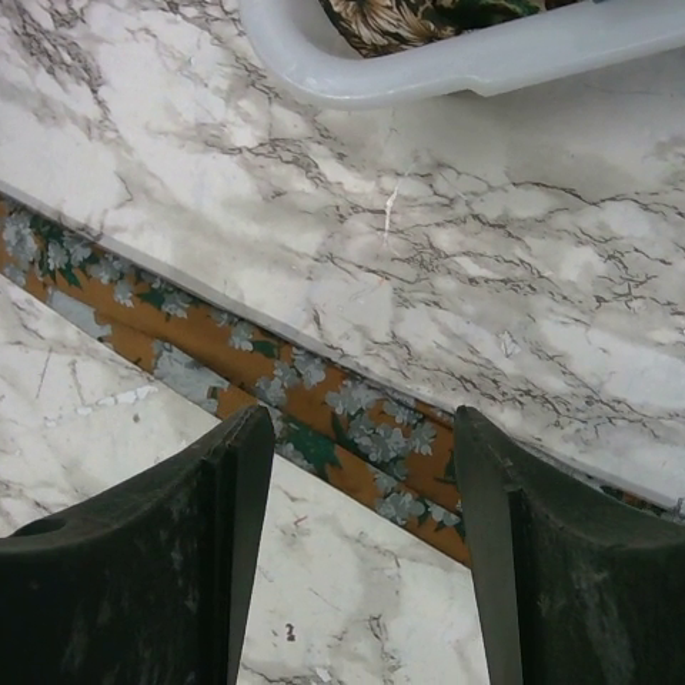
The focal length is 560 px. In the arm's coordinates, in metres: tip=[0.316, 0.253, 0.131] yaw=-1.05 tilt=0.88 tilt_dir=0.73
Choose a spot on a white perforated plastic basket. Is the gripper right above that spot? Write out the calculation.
White perforated plastic basket: at (584, 36)
Spot straight below the gripper: (430, 385)
Gap right in the image ≈ 0.058 m
Gap up in the image ≈ 0.095 m
Image right, in the arm's axes = (cos(yaw), sin(yaw)) = (cos(-1.05), sin(-1.05)) = (0.498, -0.867)
Image up, in the arm's axes = (-sin(yaw), cos(yaw)) = (0.867, 0.498)
Move = gap right × image right + gap up × image up = 0.058 × (0.498, -0.867) + 0.095 × (0.867, 0.498) = (0.111, -0.003) m
New position = tip + move = (0.316, 0.253) + (0.111, -0.003) = (0.427, 0.250) m
Length of the move = √(0.111² + (-0.003)²) = 0.111 m
Lined up (within 0.02 m)? 0.111 ≥ 0.02, so no
